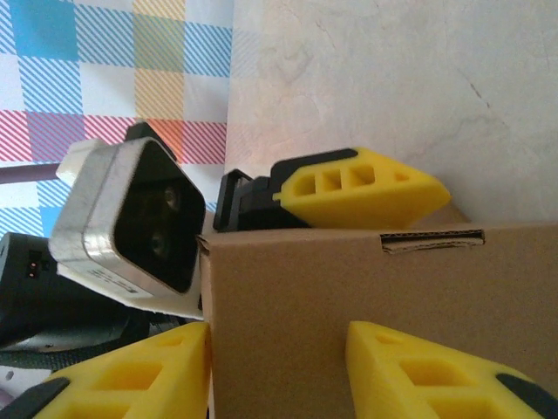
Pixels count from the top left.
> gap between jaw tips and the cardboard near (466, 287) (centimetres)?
Around 5.9cm.
